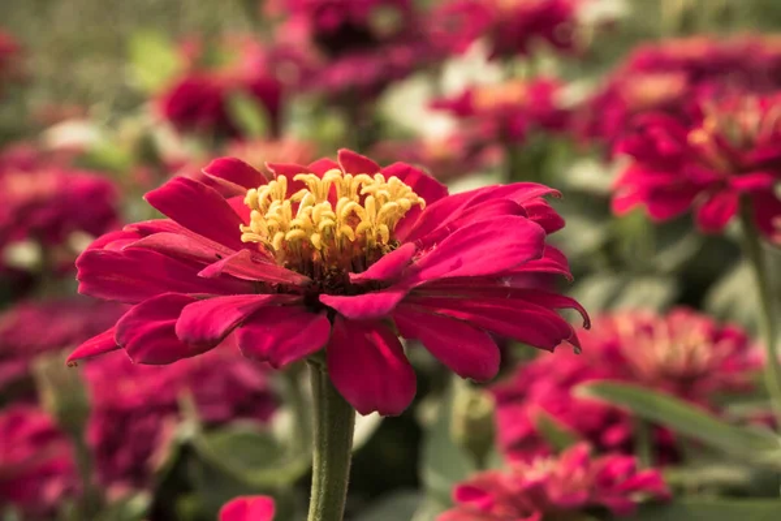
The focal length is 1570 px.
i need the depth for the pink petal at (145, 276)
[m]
0.234 m
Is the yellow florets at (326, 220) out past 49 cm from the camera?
No
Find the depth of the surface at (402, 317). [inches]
9.1 in
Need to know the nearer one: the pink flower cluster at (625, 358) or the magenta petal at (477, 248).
The magenta petal
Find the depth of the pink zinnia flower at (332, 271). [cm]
25.1 cm
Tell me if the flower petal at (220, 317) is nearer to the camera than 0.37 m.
Yes
